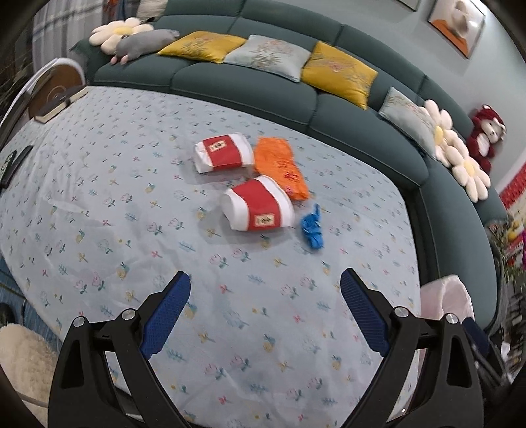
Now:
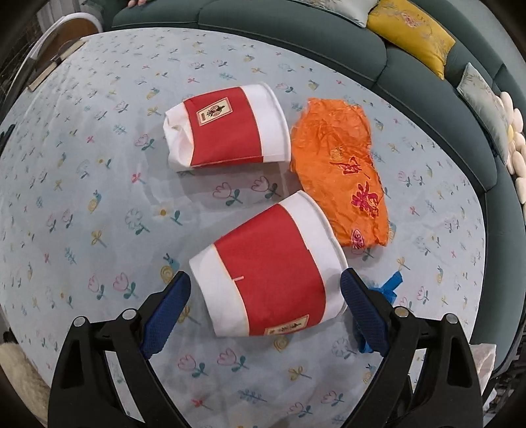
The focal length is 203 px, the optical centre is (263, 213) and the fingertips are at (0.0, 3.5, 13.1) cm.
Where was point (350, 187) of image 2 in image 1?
[282, 172]
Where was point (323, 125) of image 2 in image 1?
[267, 149]
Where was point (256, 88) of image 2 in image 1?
[235, 135]
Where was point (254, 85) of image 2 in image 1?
[234, 134]
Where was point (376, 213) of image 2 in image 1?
[297, 181]
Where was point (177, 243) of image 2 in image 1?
[205, 203]
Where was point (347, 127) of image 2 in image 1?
[278, 149]
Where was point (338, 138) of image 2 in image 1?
[274, 154]
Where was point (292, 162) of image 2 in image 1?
[254, 165]
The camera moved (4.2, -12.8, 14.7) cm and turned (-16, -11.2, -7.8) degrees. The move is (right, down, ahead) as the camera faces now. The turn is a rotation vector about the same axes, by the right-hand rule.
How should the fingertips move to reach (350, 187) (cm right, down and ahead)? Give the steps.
Same point in image 1: (282, 172)
Lens distortion: small
Corrected for the turn = (282, 172) rotated by (16, 11.2, 7.8) degrees = (338, 111)
Shift in y = 111 − 187 = -76 px
Pixels from centre = 111 − 213 = -102 px
Depth = (focal length × move down − pixels from centre × move ahead) ÷ shift = (203 × (-12.8) − (-102) × 14.7) ÷ (-76) = (-2598.4 − (-1499.4)) ÷ (-76) = -1099 ÷ (-76) = 14.5 cm
Right of the camera ≈ 6.6 cm
Down from the camera ≈ -2.0 cm
Offset = (right, down, depth) − fingertips = (6.6, -2.0, 14.5) − (0.0, 3.5, 13.1) = (6.6, -5.5, 1.4) cm
Between the fingers? no
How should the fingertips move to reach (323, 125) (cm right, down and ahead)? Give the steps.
Same point in image 1: (267, 149)
Lens distortion: significant, but it mostly cancels in the depth
Corrected for the turn = (267, 149) rotated by (16, 11.2, 7.8) degrees = (326, 80)
Shift in y = 80 − 125 = -45 px
Pixels from centre = 80 − 213 = -133 px
Depth = (focal length × move down − pixels from centre × move ahead) ÷ shift = (203 × (-12.8) − (-133) × 14.7) ÷ (-45) = (-2598.4 − (-1955.1)) ÷ (-45) = -643.3 ÷ (-45) = 14.3 cm
Right of the camera ≈ 4.6 cm
Down from the camera ≈ -6.8 cm
Offset = (right, down, depth) − fingertips = (4.6, -6.8, 14.3) − (0.0, 3.5, 13.1) = (4.6, -10.3, 1.2) cm
Between the fingers? no
